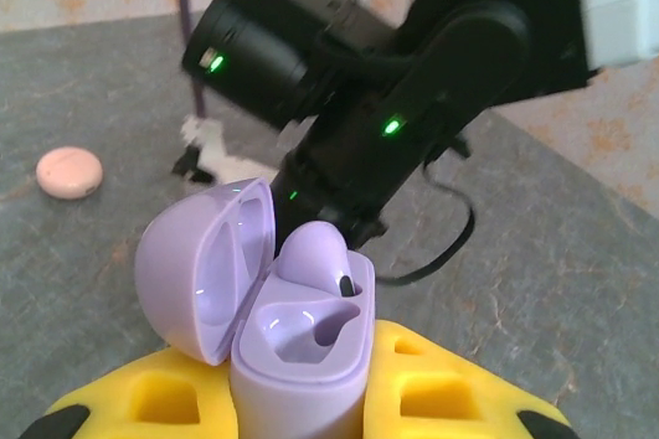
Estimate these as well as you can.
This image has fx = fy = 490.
How far does the lilac case lie from the point of view of this shot? In millimeters, please.
75 mm
Check whether the earbud measures more than 26 mm from side to side.
no
what is distance between the earbud seen at x=313, y=258 and the lilac case seen at x=214, y=297
In millimeters, please.
20 mm
